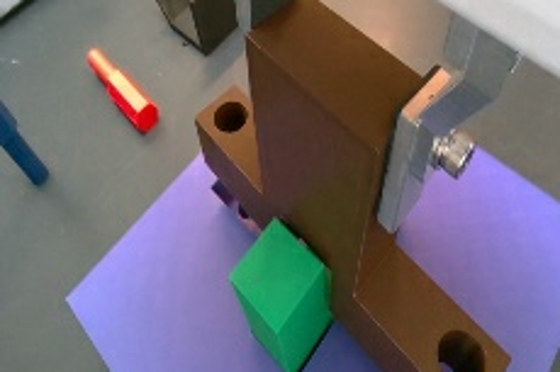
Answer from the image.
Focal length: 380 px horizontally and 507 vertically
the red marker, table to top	0.8 inches
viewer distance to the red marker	13.4 inches
